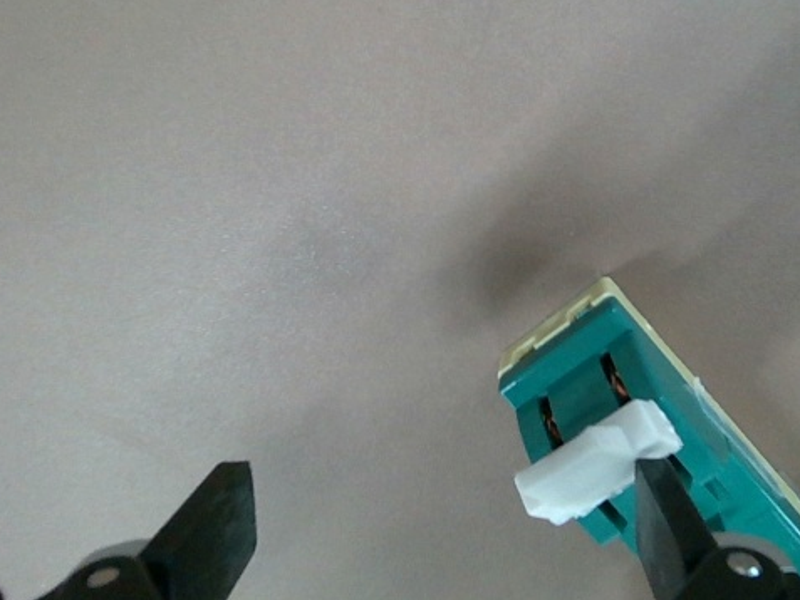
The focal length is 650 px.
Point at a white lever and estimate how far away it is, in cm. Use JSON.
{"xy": [599, 463], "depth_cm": 15.1}
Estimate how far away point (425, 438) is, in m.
0.226
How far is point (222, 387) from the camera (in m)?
0.231
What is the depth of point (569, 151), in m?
0.196
